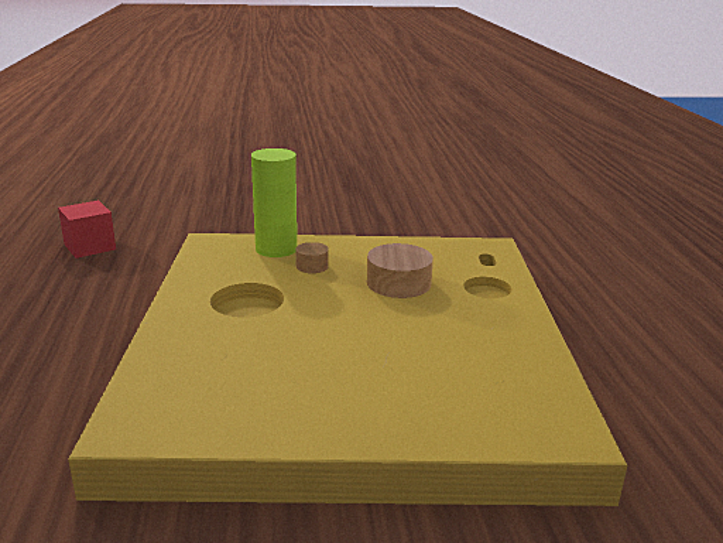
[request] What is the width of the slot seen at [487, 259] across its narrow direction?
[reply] About 0.8 centimetres.
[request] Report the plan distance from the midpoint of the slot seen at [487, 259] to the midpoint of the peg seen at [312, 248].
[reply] About 8.6 centimetres.
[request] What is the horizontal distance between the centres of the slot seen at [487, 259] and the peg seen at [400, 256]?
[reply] About 5.2 centimetres.
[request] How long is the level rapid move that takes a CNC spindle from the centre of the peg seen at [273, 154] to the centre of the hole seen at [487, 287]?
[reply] About 10.6 centimetres.
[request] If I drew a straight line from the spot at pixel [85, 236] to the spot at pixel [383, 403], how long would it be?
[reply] About 21.5 centimetres.
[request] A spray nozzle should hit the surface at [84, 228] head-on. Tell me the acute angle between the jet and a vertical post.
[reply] About 90°.
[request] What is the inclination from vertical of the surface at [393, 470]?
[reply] About 1°.
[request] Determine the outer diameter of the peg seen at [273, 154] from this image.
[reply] About 2.1 centimetres.
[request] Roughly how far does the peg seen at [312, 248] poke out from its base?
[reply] About 0.9 centimetres.
